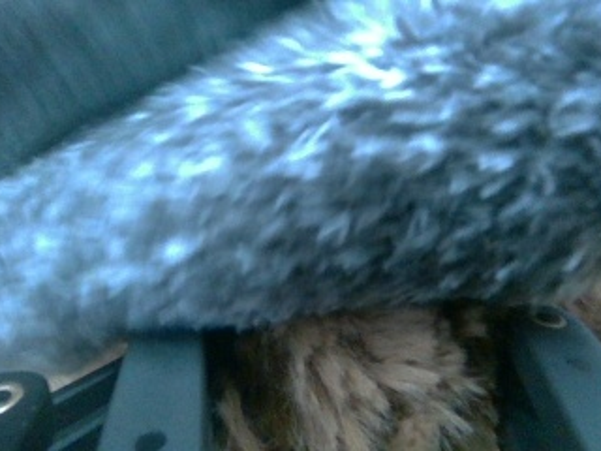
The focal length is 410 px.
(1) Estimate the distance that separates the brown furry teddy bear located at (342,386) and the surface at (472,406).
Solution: 23 millimetres
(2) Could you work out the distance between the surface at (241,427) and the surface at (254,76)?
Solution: 59 millimetres
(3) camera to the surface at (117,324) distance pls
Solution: 69 millimetres
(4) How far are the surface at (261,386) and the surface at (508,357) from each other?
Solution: 42 millimetres
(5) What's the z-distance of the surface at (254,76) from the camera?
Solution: 66 millimetres
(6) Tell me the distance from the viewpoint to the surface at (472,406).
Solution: 69 millimetres
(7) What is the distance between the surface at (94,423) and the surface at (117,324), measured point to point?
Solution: 15 millimetres
